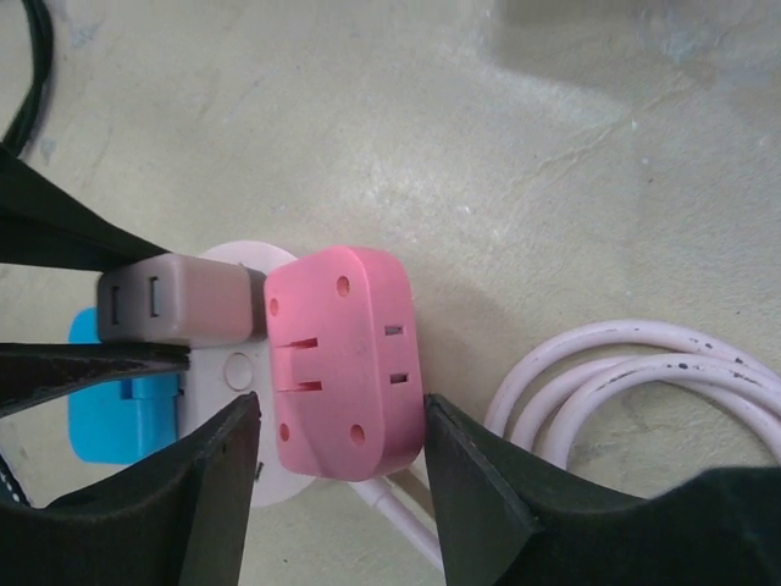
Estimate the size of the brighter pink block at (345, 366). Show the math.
Real size ≈ 6.4 cm
Edges: (335, 248), (355, 480)
Size in pixels = sqrt((355 - 335)^2 + (480 - 248)^2) = 233 px
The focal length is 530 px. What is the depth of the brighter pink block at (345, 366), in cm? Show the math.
Distance = focal length * real size / size in pixels = 530 * 6.4 / 233 = 14.6 cm
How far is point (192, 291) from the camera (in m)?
0.16
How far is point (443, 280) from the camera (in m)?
0.19
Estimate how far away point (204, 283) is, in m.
0.16
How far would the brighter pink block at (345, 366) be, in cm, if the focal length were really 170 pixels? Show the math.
Distance = focal length * real size / size in pixels = 170 * 6.4 / 233 = 4.7 cm
